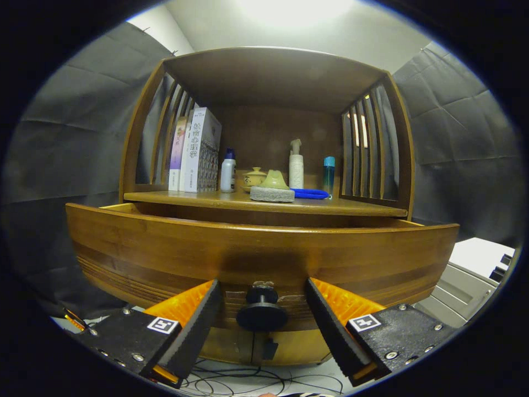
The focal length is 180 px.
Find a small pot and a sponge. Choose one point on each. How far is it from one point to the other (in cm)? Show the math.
Small pot: pixel (254, 177), depth ≈ 48.3 cm
Sponge: pixel (271, 194), depth ≈ 27.4 cm
Gap across the image ≈ 7.7 cm
Depth gap = 48.3 - 27.4 = 20.9 cm
Total distance = √(gap across the image² + depth gap²) = √(7.7² + 20.9²) = 22.3 cm
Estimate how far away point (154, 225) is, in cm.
13.9
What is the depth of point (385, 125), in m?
0.325
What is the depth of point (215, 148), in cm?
50.9
